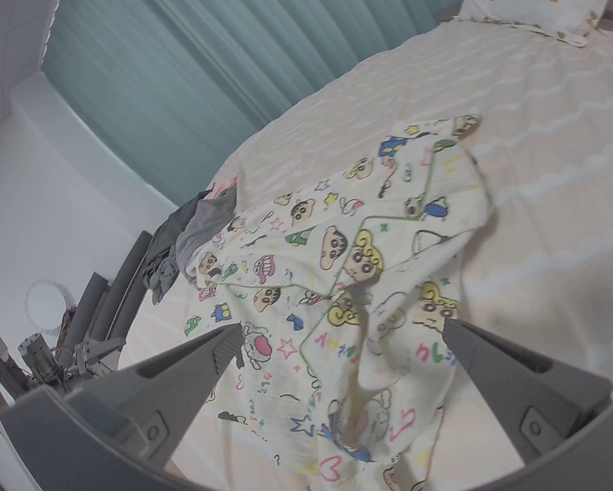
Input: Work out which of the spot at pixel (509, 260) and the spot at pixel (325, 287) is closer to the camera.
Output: The spot at pixel (509, 260).
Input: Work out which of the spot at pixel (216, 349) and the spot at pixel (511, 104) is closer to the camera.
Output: The spot at pixel (216, 349).
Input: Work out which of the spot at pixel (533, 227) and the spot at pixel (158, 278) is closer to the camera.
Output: The spot at pixel (533, 227).
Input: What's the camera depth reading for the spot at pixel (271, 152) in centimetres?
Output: 75.2 centimetres.
